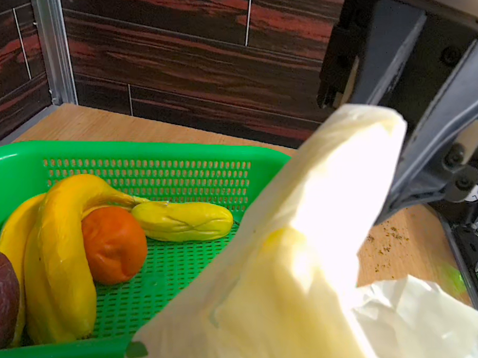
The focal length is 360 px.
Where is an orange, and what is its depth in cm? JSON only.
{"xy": [113, 234], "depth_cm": 35.5}
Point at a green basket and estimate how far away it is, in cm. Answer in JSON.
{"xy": [219, 174], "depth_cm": 45.9}
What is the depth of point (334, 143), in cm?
8.6
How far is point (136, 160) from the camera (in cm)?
42.5
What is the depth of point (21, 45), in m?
0.595
